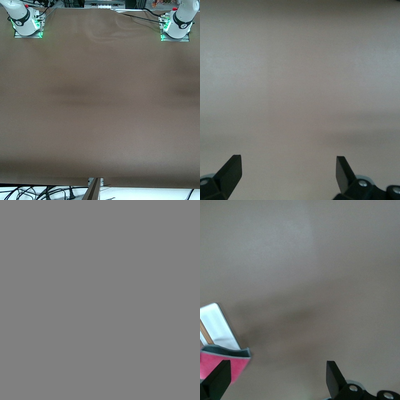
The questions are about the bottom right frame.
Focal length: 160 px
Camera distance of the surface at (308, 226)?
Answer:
503mm
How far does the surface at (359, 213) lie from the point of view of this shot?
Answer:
516mm
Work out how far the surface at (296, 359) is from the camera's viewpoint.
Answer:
600mm
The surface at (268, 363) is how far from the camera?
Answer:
589mm
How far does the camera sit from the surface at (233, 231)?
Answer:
474mm
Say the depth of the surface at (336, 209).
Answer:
504mm
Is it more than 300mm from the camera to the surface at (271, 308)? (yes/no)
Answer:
Yes
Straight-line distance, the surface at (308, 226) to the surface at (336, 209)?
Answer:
101mm
